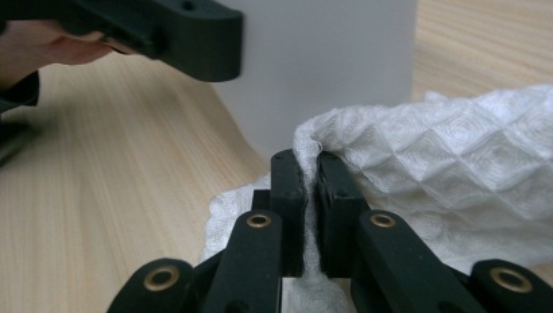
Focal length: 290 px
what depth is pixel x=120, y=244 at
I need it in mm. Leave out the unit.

161

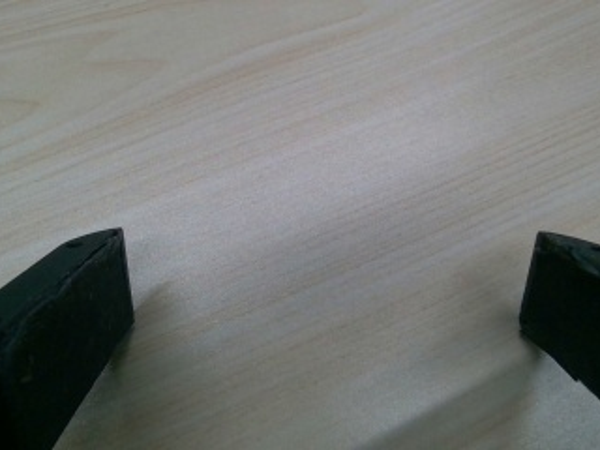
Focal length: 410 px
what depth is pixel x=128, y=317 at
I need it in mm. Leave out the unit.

100

